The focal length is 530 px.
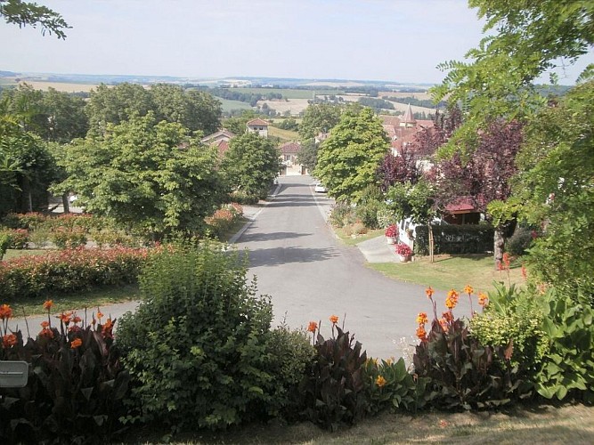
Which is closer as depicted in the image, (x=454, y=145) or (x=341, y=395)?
(x=454, y=145)

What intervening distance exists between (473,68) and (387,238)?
2336cm

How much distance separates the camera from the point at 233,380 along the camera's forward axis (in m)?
5.67

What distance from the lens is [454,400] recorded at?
6477mm

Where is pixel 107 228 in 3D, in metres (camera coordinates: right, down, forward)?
(-9.48, 0.29, 26.48)

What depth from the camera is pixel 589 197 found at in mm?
4578

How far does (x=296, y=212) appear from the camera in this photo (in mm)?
47094

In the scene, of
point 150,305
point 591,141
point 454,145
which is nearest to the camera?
point 591,141

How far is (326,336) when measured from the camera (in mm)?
10961

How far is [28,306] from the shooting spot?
522 inches

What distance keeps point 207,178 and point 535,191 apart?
54.0 ft

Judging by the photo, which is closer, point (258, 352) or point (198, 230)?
point (258, 352)

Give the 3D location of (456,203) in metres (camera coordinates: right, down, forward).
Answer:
(5.83, -0.70, 19.39)

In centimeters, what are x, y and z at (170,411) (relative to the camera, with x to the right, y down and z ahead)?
(-134, 200, 560)

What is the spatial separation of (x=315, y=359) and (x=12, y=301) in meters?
10.3

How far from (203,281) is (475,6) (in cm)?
399

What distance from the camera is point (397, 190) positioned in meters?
20.5

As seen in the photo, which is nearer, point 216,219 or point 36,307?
point 36,307

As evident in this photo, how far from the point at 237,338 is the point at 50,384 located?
1.96 meters

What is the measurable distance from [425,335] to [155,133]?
17.0m

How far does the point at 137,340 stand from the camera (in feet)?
19.4

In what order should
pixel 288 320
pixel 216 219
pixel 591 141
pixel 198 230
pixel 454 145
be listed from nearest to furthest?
pixel 591 141 → pixel 454 145 → pixel 288 320 → pixel 198 230 → pixel 216 219

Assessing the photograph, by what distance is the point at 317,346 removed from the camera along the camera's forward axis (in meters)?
6.52
